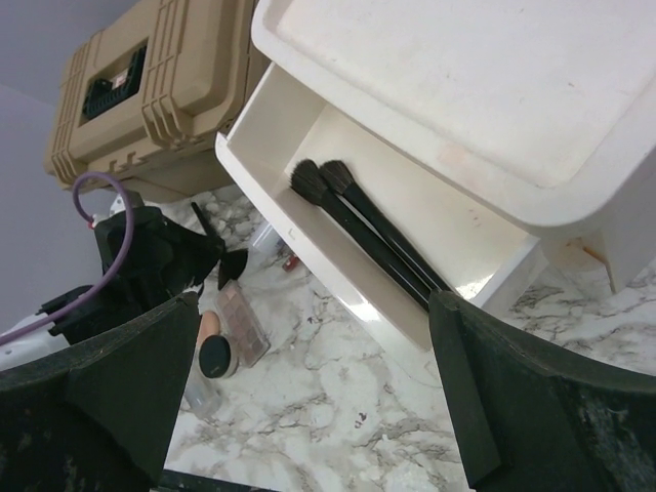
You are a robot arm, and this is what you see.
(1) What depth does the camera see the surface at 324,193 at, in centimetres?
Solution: 32.2 centimetres
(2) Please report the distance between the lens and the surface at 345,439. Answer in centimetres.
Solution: 46.1 centimetres
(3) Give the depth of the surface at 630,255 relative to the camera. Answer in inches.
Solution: 9.7 inches
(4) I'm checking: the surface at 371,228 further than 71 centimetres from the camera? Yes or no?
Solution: No
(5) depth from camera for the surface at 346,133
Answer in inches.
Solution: 13.2 inches
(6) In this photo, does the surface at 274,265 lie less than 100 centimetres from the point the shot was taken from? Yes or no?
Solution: Yes
